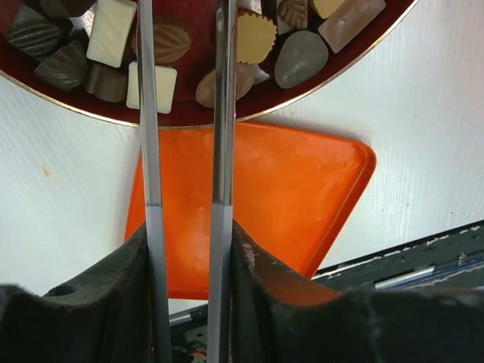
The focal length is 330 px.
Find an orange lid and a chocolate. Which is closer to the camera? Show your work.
Orange lid: at (304, 170), depth ≈ 26.1 cm
Chocolate: at (302, 60), depth ≈ 19.4 cm
Compare the depths: 19.4 < 26.1
Closer: chocolate
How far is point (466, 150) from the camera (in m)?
0.28
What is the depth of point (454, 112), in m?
0.26
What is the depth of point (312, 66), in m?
0.20
